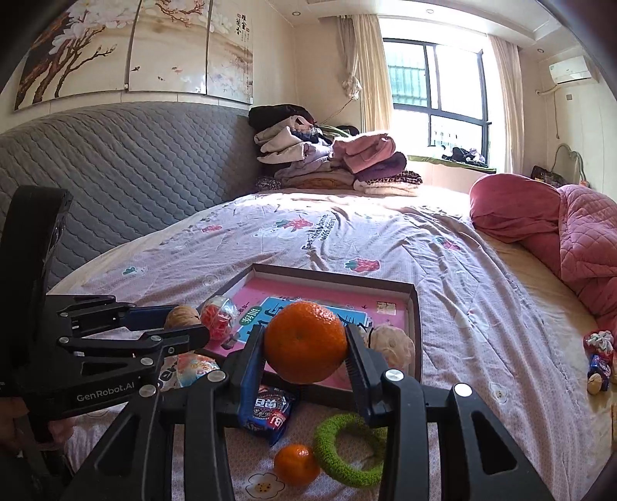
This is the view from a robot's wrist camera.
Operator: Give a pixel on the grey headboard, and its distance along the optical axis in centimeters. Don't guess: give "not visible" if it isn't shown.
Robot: (127, 169), 63.3 centimetres
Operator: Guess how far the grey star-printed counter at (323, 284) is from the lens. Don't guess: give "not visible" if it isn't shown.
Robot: not visible
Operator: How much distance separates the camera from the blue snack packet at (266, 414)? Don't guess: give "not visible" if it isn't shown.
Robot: 18.1 centimetres
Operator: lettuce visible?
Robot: No
